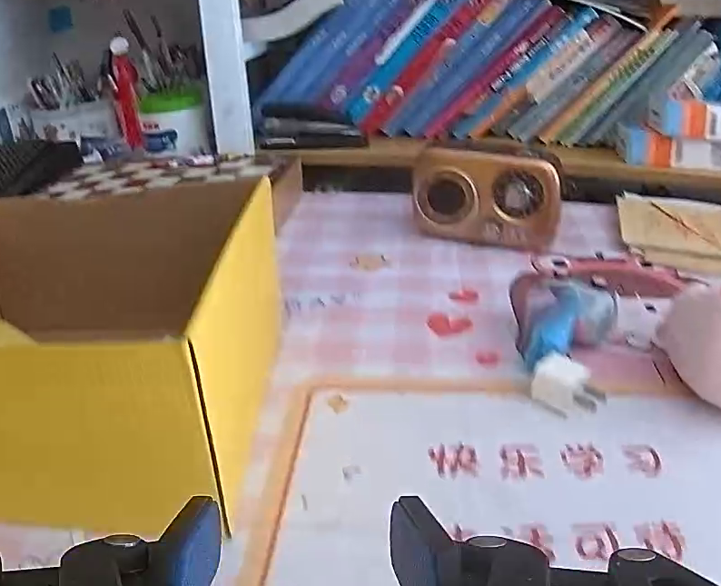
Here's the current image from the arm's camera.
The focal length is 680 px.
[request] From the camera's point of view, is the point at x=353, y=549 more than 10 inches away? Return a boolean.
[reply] True
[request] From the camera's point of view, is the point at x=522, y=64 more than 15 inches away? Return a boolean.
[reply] True
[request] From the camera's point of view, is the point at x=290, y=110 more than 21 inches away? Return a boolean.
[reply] True
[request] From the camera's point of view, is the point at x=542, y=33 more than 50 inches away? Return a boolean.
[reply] False
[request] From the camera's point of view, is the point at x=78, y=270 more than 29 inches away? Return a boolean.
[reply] False
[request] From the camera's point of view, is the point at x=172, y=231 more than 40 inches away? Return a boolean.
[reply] False
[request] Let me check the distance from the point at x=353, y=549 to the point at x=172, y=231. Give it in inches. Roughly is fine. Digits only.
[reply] 10
